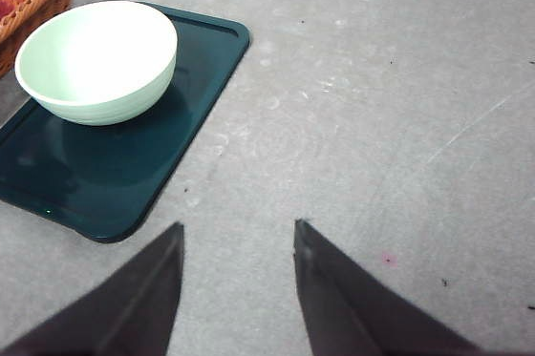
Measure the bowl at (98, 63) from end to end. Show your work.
Real span: about 13.3 cm
Edges: (15, 62), (175, 62)
Span in the image = 175 - 15 = 160 px
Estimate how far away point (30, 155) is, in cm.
37.1
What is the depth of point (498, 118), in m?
0.377
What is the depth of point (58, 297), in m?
0.297
